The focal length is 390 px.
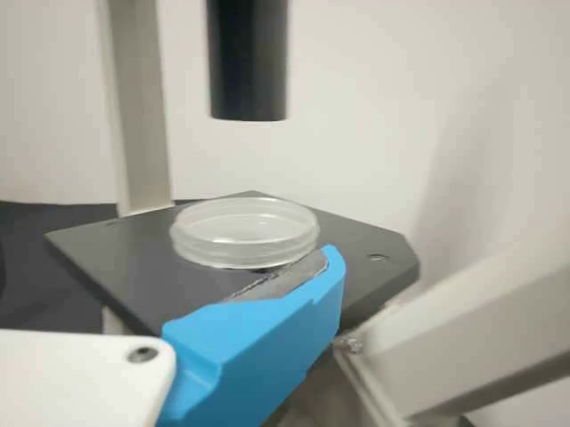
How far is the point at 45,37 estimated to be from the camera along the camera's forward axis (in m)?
0.839

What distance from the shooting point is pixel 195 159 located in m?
0.999

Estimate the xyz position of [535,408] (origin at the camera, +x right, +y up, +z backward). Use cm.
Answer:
(22.7, -17.8, -35.5)

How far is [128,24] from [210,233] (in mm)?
184

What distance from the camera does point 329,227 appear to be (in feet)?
0.947

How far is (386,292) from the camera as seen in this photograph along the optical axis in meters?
0.209

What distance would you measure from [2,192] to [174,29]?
55.0 cm

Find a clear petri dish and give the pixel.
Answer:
(245, 229)

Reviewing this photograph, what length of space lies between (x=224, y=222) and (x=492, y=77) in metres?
0.510

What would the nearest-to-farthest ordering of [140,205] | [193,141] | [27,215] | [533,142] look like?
1. [140,205]
2. [533,142]
3. [27,215]
4. [193,141]

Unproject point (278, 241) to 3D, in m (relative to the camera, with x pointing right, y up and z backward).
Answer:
(-0.004, -0.017, -0.220)

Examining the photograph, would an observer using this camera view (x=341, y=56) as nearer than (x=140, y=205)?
No

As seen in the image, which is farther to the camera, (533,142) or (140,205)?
(533,142)

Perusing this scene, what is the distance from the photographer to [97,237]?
24.9 centimetres

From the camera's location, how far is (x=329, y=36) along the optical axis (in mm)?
715

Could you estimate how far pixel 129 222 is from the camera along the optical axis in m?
0.277

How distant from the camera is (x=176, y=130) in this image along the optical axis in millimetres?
978

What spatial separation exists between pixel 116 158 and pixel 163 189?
4.6 centimetres
